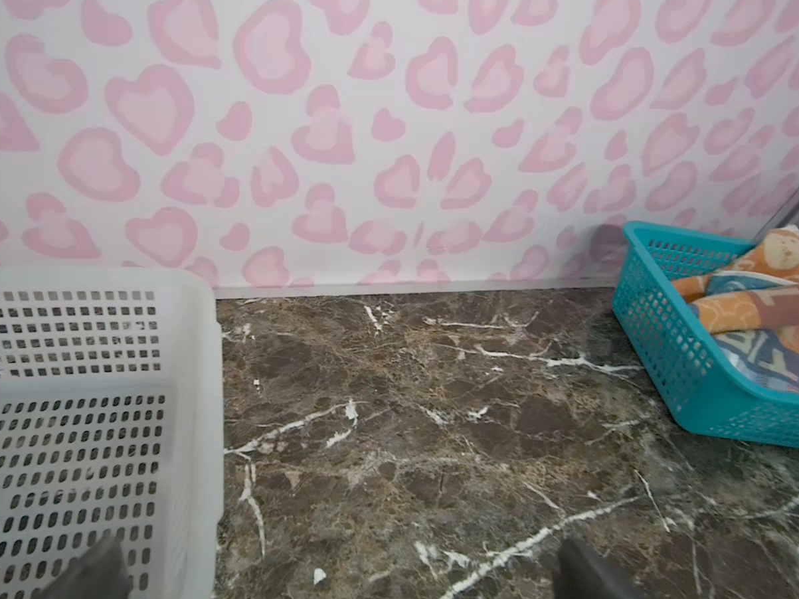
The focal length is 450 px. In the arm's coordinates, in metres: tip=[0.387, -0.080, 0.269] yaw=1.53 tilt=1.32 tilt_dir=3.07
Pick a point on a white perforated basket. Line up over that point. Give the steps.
White perforated basket: at (198, 394)
Where the gripper would land: below the image
Error right in the image: about -0.066 m
Error up in the image: about 0.152 m
Image right, in the arm's axes = (cos(yaw), sin(yaw)) = (cos(1.53), sin(1.53)) = (0.041, 0.999)
Image up, in the arm's axes = (-sin(yaw), cos(yaw)) = (-0.999, 0.041)
Move = error right * image right + error up * image up = -0.066 * (0.041, 0.999) + 0.152 * (-0.999, 0.041) = (-0.155, -0.060) m
New position = tip + move = (0.387, -0.080) + (-0.155, -0.060) = (0.232, -0.140) m
Distance to move = sqrt((-0.155)^2 + (-0.060)^2) = 0.166 m
Lined up before moving (within 0.02 m)? 0.166 >= 0.02, so no
